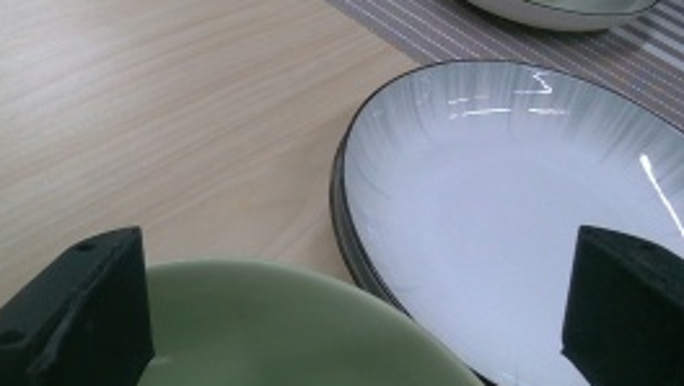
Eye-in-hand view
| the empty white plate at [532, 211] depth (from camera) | 25 centimeters |
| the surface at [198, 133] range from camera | 27 centimeters |
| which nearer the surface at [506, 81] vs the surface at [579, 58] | the surface at [506, 81] |
